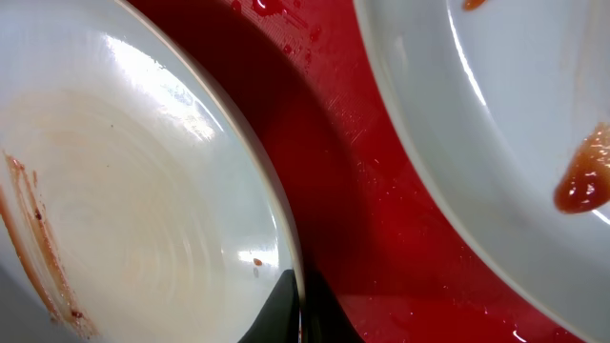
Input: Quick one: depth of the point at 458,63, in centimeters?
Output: About 6.5 centimeters from the camera.
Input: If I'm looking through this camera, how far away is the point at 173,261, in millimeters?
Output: It's about 114 millimeters away.
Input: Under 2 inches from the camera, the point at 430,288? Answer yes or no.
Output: no
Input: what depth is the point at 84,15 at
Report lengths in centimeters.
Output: 9.3 centimeters from the camera.
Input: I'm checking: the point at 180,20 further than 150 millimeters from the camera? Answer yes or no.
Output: no
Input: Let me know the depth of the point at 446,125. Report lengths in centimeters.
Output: That's 6.9 centimeters.
